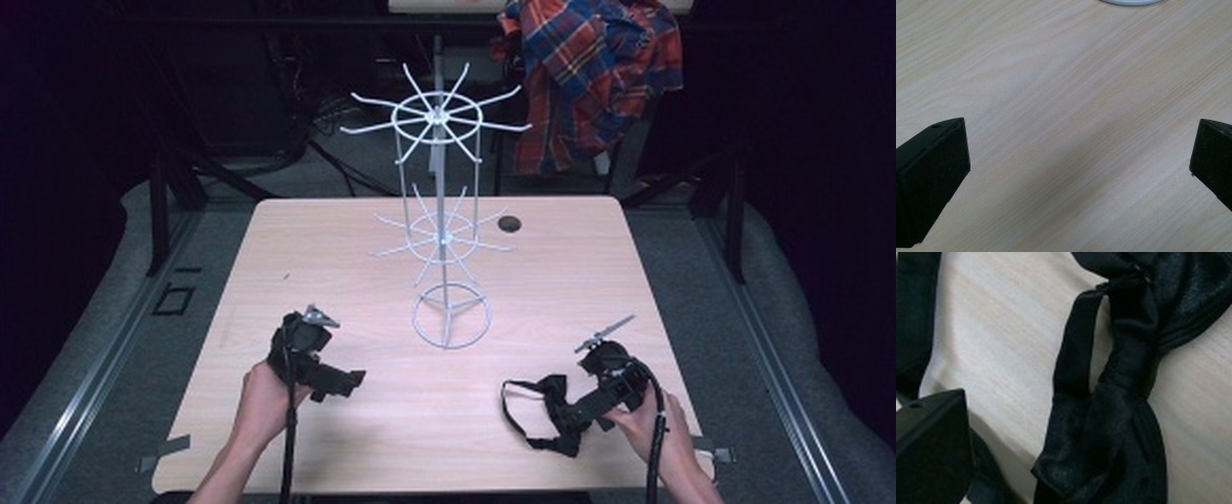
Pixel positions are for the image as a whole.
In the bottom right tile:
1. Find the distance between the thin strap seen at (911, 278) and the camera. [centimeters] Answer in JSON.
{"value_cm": 17.3}
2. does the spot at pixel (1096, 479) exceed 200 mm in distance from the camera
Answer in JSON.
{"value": false}
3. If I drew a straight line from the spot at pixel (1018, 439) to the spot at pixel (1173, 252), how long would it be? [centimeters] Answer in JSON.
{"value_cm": 9.2}
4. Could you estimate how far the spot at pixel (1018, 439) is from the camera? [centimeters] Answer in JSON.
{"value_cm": 16.0}
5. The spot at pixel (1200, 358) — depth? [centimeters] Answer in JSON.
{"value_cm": 13.8}
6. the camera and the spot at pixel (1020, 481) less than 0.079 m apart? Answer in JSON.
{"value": false}
